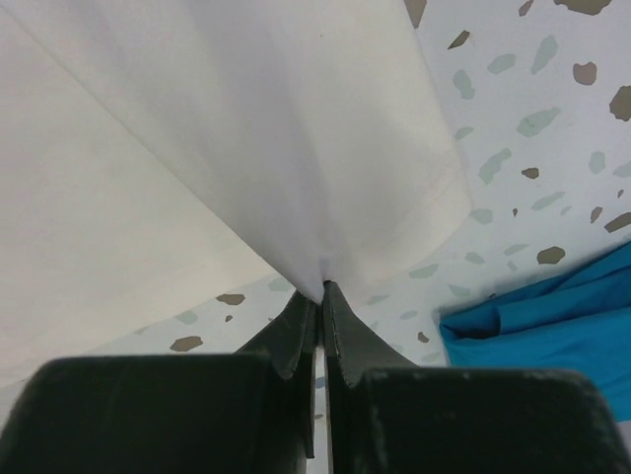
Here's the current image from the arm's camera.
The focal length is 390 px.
Question: What is the Euclidean distance between the spot at pixel (160, 164) and the spot at pixel (161, 66) (cm)? Round it. Leave out the unit.
Answer: 4

Question: Is the spot at pixel (172, 196) farther from the camera than the spot at pixel (160, 119), or is it the other way around?
Answer: spot at pixel (172, 196)

Question: How far is the spot at pixel (99, 207) away from the spot at pixel (172, 196) (cm)? Round it. Leave out the unit.
Answer: 3

Question: closer to camera: the spot at pixel (99, 207) or the spot at pixel (161, 66)?
Answer: spot at pixel (161, 66)

